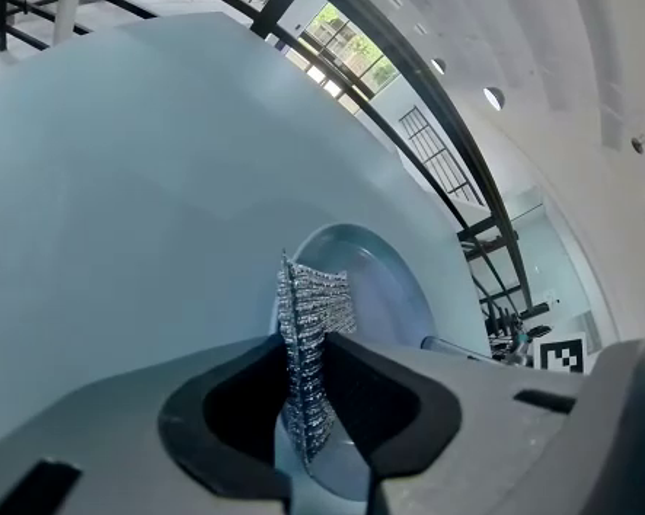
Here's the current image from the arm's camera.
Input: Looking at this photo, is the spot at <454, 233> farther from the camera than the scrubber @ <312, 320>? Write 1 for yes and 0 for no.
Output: 1
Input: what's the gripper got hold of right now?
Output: it's holding a silvery, sparkly scrubbing pad between its black fingers.
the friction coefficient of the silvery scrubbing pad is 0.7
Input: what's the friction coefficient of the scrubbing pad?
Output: the scrubbing pad's friction coefficient is 0.7.
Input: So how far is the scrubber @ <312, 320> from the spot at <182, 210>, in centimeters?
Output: 11.9 centimetres
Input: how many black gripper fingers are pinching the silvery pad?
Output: two fingers
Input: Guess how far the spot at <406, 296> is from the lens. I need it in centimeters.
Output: 28.0 centimetres
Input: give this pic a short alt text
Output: robot gripper holding a silver scrubber over a plate
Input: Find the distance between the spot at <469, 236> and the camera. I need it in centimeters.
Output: 121.7 centimetres
